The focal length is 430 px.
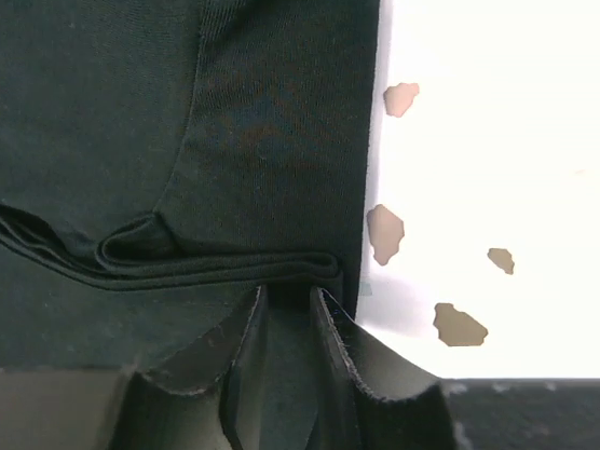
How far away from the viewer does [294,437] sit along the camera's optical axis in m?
0.169

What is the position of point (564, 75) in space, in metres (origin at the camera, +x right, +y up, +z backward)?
(0.063, 0.036, -0.104)

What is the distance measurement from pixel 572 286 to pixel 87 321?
19.2 cm

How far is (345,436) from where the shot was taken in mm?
75

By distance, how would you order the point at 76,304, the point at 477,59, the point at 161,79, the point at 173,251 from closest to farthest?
1. the point at 477,59
2. the point at 161,79
3. the point at 173,251
4. the point at 76,304

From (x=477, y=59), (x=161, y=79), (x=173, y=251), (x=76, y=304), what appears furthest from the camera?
(x=76, y=304)

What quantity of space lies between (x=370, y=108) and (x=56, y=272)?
150 millimetres

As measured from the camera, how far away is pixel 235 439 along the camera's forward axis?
8.5cm

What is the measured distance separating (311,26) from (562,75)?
63 millimetres

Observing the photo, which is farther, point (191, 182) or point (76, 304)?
point (76, 304)

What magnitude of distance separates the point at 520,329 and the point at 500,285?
17 mm

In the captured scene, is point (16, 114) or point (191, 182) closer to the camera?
point (191, 182)

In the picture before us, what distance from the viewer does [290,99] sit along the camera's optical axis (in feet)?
0.398

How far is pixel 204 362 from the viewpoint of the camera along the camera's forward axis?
0.079 meters

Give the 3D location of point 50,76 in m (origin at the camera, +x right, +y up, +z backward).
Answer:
(-0.087, 0.052, -0.147)

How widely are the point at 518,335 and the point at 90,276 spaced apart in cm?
16.0

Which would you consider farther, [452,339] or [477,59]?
[452,339]

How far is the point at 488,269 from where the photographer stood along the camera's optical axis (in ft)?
0.422

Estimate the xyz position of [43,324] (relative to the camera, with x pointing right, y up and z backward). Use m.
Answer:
(-0.130, -0.050, -0.209)

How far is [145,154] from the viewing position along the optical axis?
14.3 cm

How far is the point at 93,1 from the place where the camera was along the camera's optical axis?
0.431 feet

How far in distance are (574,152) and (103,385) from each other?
0.118 meters

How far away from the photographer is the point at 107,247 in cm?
15.7
